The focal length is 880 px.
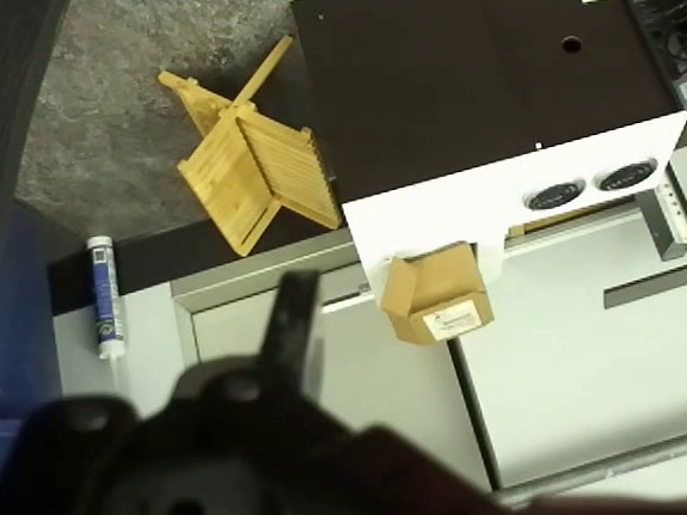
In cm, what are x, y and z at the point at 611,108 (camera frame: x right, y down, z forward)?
(46.8, -26.1, 149.7)

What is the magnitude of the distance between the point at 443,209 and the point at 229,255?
1.025 metres

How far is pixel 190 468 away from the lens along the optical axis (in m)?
0.115

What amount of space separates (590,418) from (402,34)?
102.7cm

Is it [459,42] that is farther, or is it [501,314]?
[501,314]

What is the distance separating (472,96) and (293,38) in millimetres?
396

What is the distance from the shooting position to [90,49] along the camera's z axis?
5.664 ft

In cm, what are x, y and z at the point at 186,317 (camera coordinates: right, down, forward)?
(-45.0, 17.0, 258.1)

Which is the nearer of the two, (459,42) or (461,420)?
(459,42)

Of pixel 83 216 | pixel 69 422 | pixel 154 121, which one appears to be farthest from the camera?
pixel 83 216

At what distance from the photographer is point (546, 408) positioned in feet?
6.854

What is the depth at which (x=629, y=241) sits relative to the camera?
7.038 feet

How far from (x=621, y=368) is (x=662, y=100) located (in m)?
0.800

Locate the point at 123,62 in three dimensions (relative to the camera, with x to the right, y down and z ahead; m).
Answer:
(-0.447, -0.399, 1.786)

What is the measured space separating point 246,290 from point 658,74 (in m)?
1.372

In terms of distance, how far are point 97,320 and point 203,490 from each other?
252.2 centimetres

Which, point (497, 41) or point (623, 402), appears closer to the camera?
point (497, 41)

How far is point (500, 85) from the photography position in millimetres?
1545

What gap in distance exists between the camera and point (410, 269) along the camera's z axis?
1.749m

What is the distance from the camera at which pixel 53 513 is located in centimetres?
9.5

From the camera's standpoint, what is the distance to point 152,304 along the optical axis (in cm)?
257.0

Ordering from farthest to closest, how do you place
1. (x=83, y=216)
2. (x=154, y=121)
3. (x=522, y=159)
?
1. (x=83, y=216)
2. (x=154, y=121)
3. (x=522, y=159)

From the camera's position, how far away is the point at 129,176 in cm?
220.8
